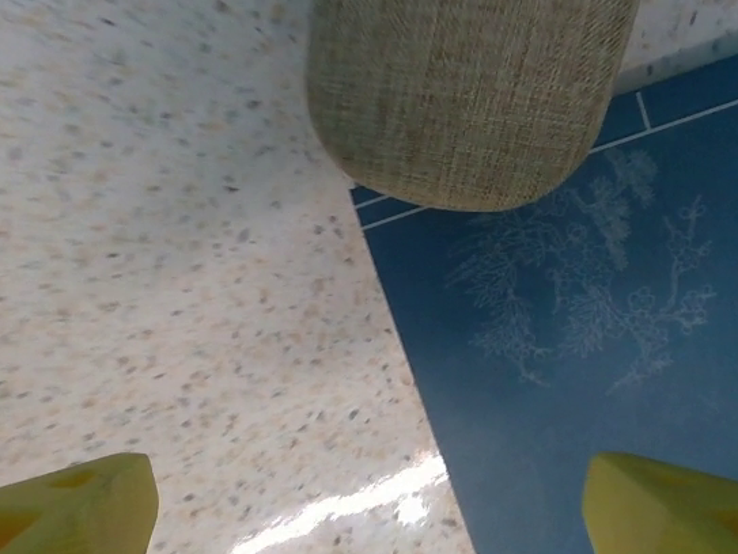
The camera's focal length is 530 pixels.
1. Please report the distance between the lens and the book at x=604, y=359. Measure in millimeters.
133
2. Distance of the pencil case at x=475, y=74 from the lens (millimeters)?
100
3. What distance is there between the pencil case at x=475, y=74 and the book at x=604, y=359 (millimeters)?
78
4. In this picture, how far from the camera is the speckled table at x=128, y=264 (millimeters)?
148
